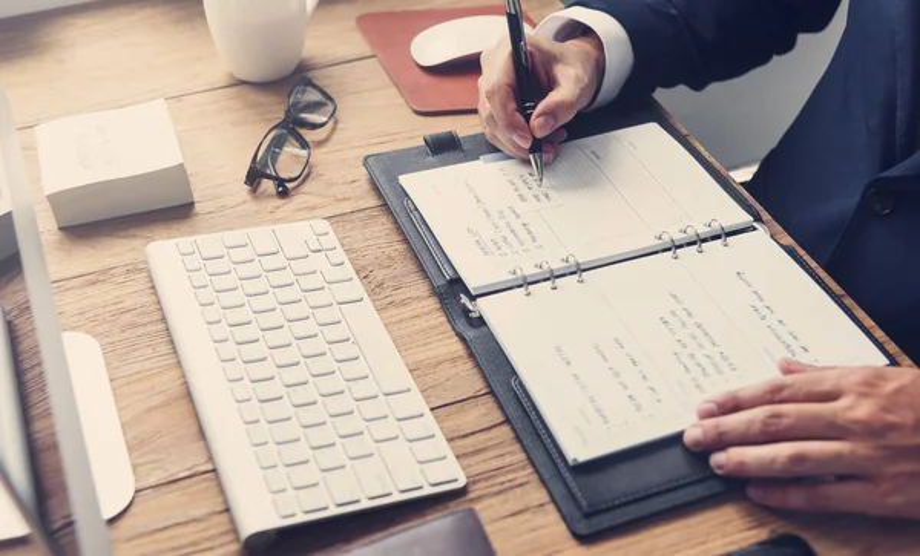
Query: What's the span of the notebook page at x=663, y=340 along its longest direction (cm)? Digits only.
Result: 20.6
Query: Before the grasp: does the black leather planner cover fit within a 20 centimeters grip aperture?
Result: no
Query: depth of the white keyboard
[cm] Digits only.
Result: 92.2
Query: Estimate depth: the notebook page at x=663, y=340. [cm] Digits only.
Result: 94.6
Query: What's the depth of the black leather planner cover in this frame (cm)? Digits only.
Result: 88.0
